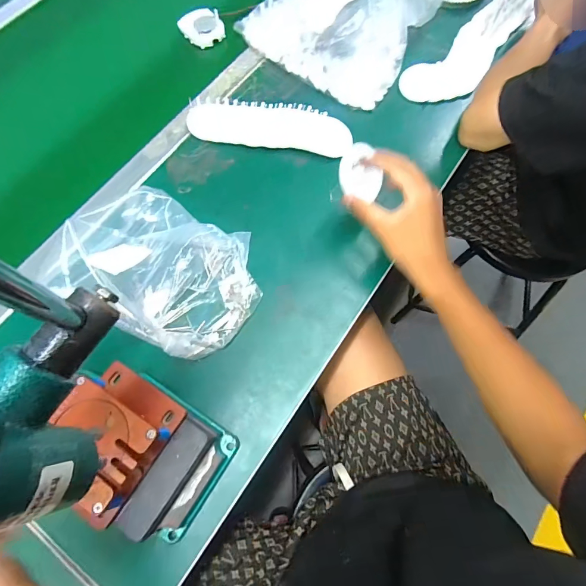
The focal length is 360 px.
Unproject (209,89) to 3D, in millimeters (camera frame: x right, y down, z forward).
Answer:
(-127, -309, 547)

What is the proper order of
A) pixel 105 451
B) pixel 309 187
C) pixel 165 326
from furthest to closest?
pixel 309 187
pixel 165 326
pixel 105 451

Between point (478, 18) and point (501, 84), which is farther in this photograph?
point (478, 18)

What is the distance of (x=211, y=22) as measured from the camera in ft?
1.901

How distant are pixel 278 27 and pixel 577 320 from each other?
107.7 cm

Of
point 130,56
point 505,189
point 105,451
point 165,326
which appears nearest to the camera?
point 105,451

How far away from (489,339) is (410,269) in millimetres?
103

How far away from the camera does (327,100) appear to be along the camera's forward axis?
1.770 ft

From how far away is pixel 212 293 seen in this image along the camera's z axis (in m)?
0.443

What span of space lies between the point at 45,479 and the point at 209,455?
0.192 metres

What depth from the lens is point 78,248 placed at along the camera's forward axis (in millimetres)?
394

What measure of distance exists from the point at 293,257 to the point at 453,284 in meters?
0.192

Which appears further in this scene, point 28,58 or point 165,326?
point 28,58

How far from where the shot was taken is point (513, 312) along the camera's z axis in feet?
3.642

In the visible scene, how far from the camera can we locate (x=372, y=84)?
0.540 m

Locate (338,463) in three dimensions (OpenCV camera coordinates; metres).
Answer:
(0.068, 0.253, 0.537)

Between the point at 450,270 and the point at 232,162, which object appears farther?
the point at 232,162

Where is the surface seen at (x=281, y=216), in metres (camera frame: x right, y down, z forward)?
(-0.016, -0.102, 0.481)

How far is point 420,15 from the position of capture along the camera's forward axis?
1.800 ft

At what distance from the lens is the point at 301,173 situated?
498 mm

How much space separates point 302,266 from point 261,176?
0.476 feet

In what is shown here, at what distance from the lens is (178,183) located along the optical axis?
1.622 feet

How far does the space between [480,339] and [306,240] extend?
23.3cm
